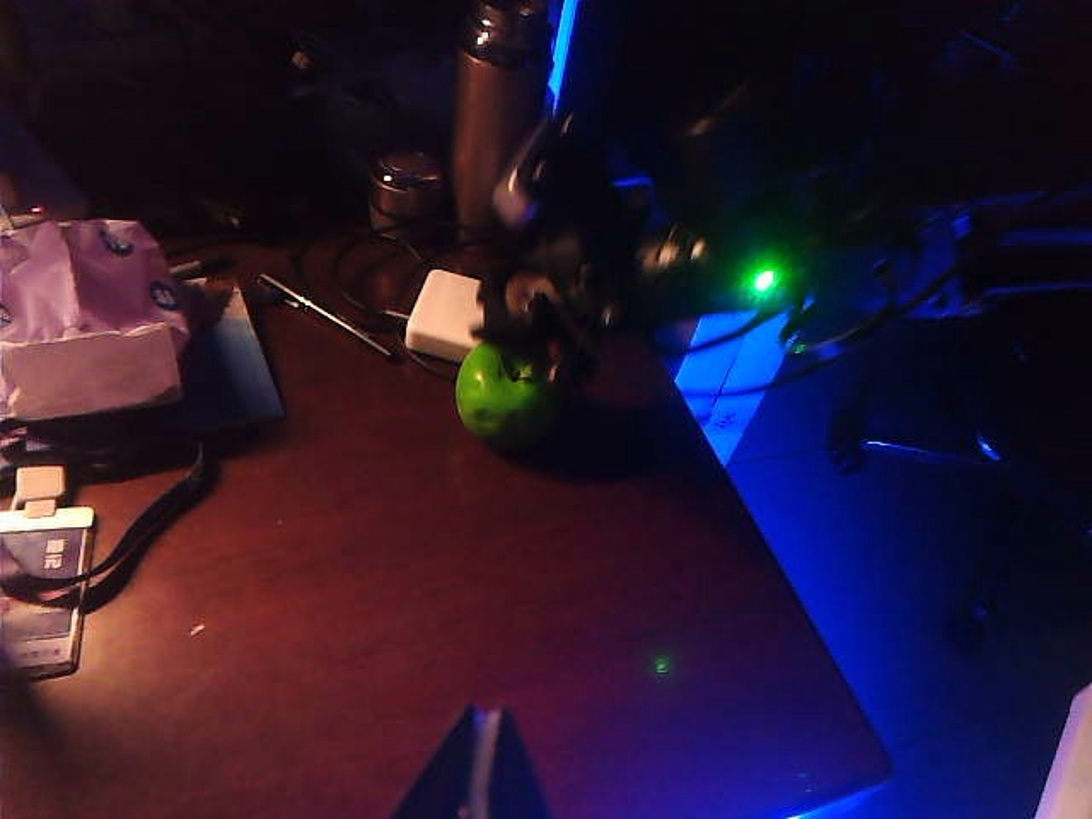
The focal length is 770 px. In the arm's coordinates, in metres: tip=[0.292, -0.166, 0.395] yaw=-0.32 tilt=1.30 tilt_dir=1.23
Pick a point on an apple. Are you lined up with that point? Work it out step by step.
Apple: at (507, 398)
Going straight down, the gripper lands: below the image
Offset right in the image ~ -0.003 m
Offset up in the image ~ 0.342 m
Image right, in the arm's axes = (cos(yaw), sin(yaw)) = (cos(-0.32), sin(-0.32)) = (0.949, -0.315)
Image up, in the arm's axes = (-sin(yaw), cos(yaw)) = (0.315, 0.949)
Move = offset right * image right + offset up * image up = -0.003 * (0.949, -0.315) + 0.342 * (0.315, 0.949) = (0.105, 0.326) m
New position = tip + move = (0.292, -0.166) + (0.105, 0.326) = (0.397, 0.160) m
Length of the move = sqrt(0.105**2 + 0.326**2) = 0.342 m
Lined up (within 0.02 m)? 0.342 >= 0.02, so no
